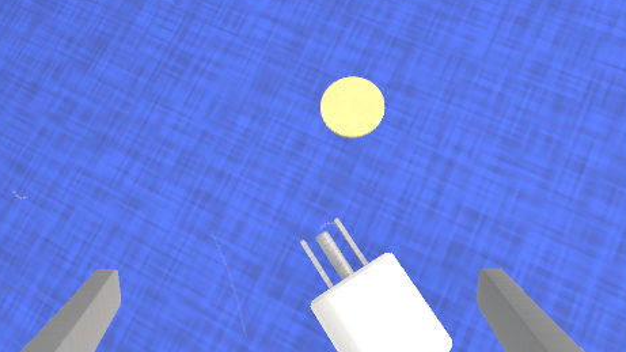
- Up/down (gripper camera) from the gripper's centerline to the coin: up
- the coin left or right of hand: right
- Gripper-view vertical move to pixel (x=355, y=26): up
